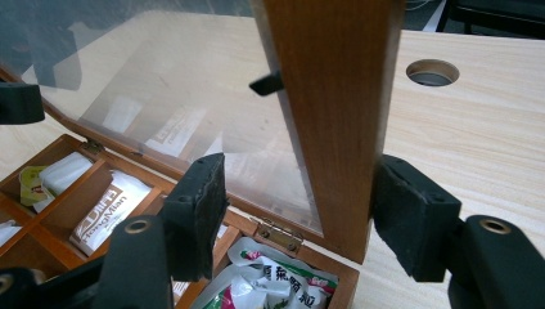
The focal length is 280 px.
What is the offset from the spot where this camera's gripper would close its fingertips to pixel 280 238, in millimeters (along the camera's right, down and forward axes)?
(-4, 37, 33)

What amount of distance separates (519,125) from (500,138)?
0.023 metres

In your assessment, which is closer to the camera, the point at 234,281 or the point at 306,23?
the point at 306,23

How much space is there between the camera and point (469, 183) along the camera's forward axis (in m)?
0.203

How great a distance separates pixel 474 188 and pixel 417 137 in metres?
0.060

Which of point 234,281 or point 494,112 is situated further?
point 494,112

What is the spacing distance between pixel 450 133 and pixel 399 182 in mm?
199

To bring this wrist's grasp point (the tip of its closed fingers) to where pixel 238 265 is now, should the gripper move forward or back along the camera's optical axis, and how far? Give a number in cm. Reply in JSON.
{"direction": "forward", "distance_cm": 3.2}

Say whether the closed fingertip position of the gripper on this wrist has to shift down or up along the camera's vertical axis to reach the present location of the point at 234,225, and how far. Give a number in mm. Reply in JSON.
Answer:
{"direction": "down", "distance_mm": 33}

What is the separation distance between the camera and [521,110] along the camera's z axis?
0.784 ft

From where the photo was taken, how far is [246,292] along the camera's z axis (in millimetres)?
135

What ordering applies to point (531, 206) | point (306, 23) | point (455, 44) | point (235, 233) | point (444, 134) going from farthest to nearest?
point (455, 44), point (444, 134), point (531, 206), point (235, 233), point (306, 23)

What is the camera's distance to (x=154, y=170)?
196 mm

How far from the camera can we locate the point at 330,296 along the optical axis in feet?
0.430

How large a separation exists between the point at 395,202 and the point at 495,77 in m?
0.278

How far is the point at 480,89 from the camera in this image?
0.263 meters

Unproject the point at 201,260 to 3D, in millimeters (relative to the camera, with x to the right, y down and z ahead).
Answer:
(-18, 27, 72)

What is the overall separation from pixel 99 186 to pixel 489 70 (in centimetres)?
36.9

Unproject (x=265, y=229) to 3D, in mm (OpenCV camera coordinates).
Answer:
(-4, 40, 149)

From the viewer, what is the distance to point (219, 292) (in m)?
0.136

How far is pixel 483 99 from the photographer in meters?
0.254

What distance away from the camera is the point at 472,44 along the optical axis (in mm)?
310

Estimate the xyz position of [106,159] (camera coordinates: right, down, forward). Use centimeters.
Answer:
(-12.5, 0.4, 20.9)

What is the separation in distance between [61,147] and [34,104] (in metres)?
0.079

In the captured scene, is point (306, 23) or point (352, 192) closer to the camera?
point (306, 23)

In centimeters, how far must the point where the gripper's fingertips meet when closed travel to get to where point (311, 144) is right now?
4.5

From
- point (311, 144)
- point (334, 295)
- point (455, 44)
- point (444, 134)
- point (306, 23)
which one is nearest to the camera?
point (306, 23)
